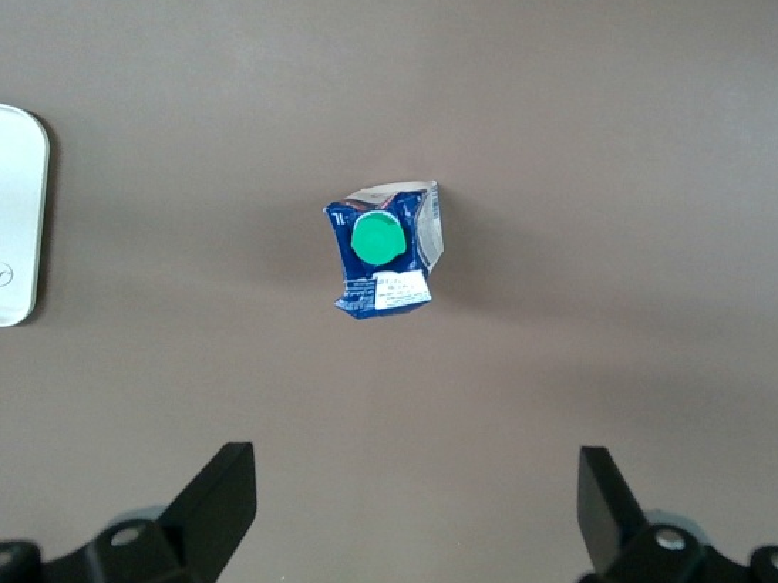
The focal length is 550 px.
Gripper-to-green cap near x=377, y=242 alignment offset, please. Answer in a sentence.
Shift 38mm to the left and 49mm up.

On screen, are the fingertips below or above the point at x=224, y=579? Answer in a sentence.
In the photo, the fingertips are above the point at x=224, y=579.

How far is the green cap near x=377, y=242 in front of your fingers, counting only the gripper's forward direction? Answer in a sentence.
That'd be 189mm.

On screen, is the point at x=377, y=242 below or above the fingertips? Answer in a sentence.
The point at x=377, y=242 appears above the fingertips in the photo.

